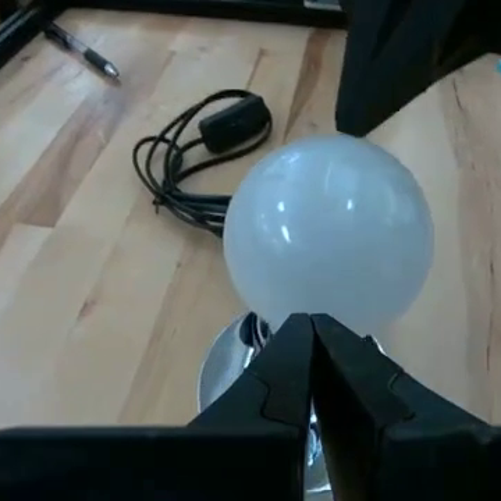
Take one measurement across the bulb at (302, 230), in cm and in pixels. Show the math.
Actual size ≈ 5.8 cm
Endpoints: (226, 225), (431, 241)
Size in pixels = √((431 − 226)² + (241 − 225)²) = 206 px
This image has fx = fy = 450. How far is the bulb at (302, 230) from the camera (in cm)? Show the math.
Distance from the camera = focal length × actual size ÷ size in pixels = 450 × 5.8 ÷ 206 = 12.7 cm
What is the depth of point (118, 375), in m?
0.24
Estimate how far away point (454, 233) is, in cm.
30.4
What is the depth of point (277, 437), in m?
0.03
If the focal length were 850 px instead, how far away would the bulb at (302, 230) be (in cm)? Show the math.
Distance from the camera = focal length × actual size ÷ size in pixels = 850 × 5.8 ÷ 206 = 23.9 cm
